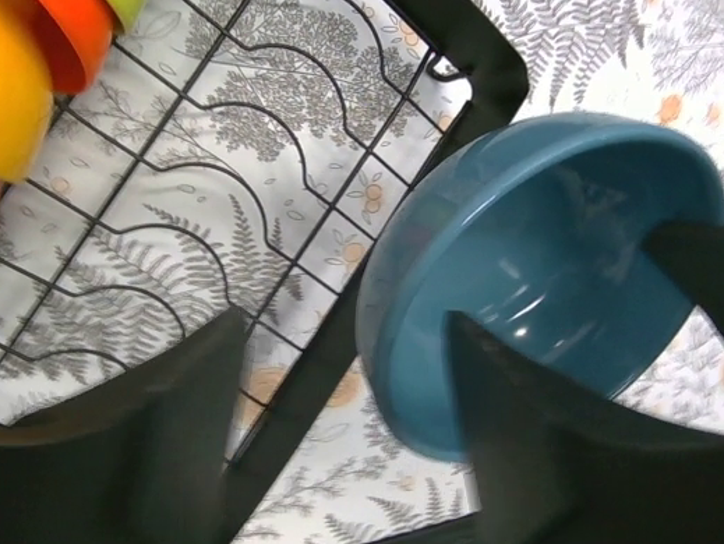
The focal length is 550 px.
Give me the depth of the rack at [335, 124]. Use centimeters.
30.1 cm

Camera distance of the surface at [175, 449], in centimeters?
8.8 cm

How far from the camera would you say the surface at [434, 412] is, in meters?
0.176 m

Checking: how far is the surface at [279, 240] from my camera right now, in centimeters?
30.3 cm

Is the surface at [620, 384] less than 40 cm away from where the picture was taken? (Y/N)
Y

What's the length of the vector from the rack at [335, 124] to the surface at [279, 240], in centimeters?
7.1 cm

